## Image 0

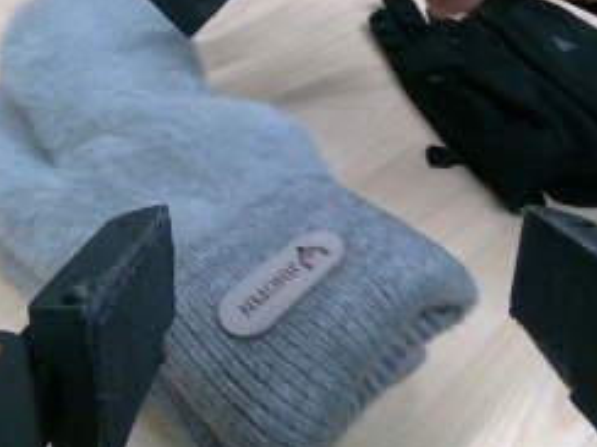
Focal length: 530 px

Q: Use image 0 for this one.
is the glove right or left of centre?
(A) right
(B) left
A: A
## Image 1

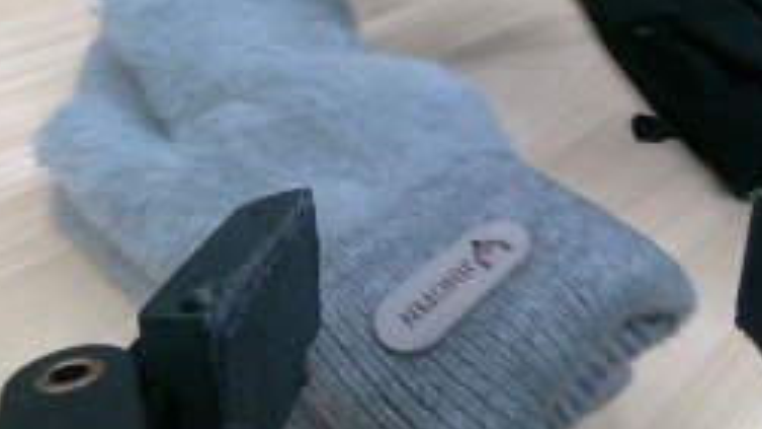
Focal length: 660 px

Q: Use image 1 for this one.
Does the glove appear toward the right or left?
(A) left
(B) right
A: B
